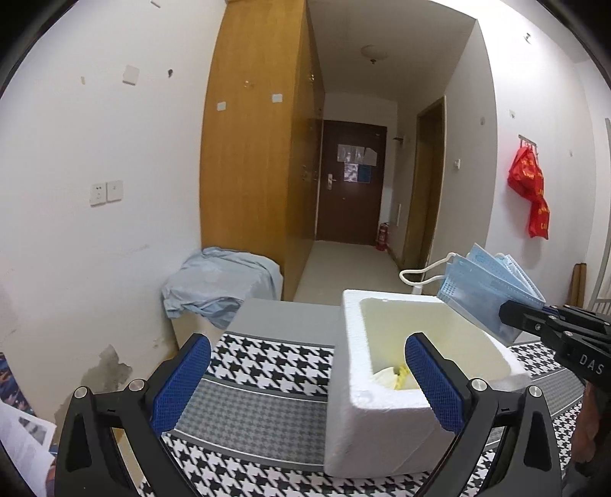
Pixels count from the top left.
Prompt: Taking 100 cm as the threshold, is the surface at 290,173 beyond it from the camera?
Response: Yes

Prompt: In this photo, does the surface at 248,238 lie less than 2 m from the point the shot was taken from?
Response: Yes

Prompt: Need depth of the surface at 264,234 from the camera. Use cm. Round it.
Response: Around 143 cm.

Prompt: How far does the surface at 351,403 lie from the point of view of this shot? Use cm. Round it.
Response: It's roughly 13 cm from the lens.

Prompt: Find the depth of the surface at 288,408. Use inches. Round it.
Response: 11 in or so.

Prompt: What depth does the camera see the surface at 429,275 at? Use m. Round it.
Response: That's 2.01 m.

